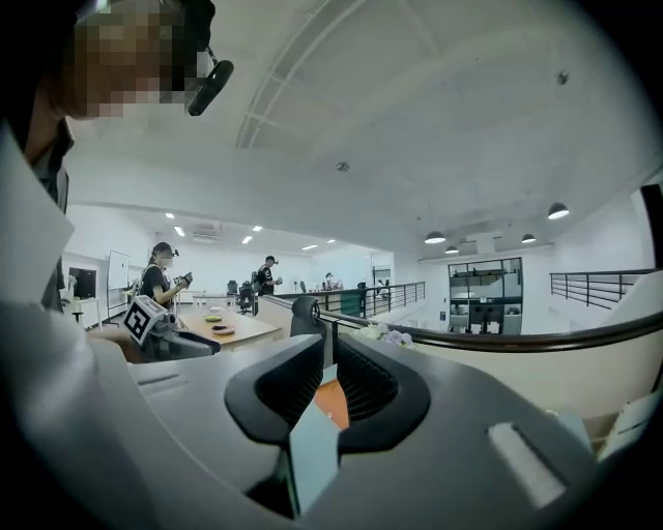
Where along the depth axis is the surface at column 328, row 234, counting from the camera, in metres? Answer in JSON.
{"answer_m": 3.18}

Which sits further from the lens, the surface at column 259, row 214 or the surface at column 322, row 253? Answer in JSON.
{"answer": "surface at column 322, row 253"}

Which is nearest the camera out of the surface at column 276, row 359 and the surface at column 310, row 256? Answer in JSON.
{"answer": "surface at column 276, row 359"}

